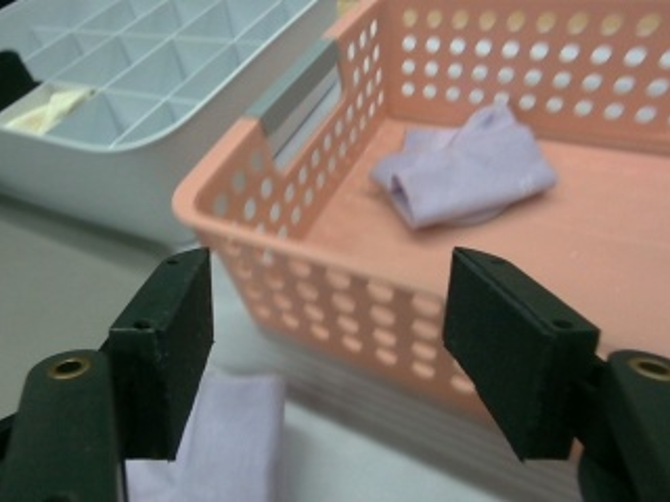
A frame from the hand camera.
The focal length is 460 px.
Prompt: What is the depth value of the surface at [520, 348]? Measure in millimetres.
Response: 80 millimetres

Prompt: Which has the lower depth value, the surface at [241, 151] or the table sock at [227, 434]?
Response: the table sock at [227, 434]

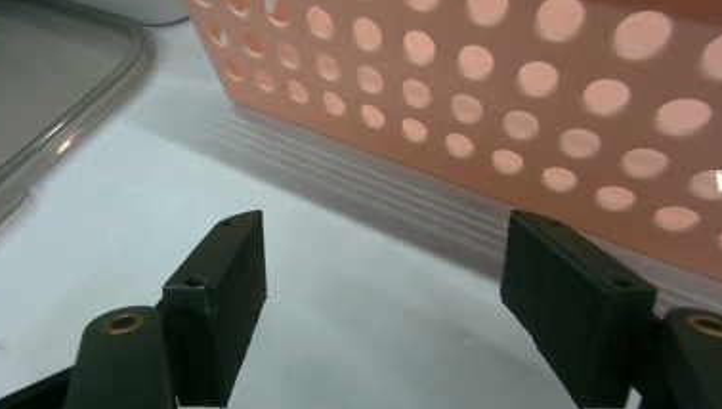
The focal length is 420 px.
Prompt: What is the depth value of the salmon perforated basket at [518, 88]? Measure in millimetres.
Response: 102 millimetres

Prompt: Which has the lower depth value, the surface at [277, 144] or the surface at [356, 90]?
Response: the surface at [356, 90]

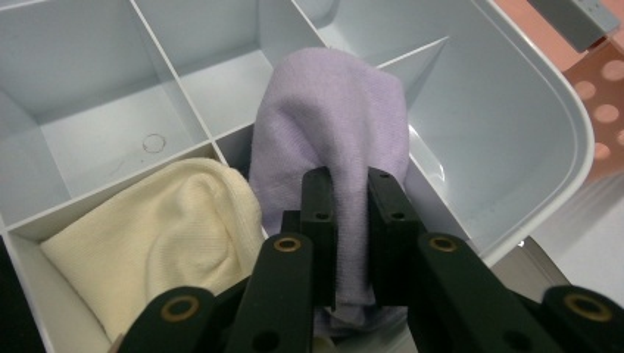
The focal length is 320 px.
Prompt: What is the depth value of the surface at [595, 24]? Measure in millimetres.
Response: 131 millimetres

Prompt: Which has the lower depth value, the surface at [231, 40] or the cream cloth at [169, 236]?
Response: the cream cloth at [169, 236]

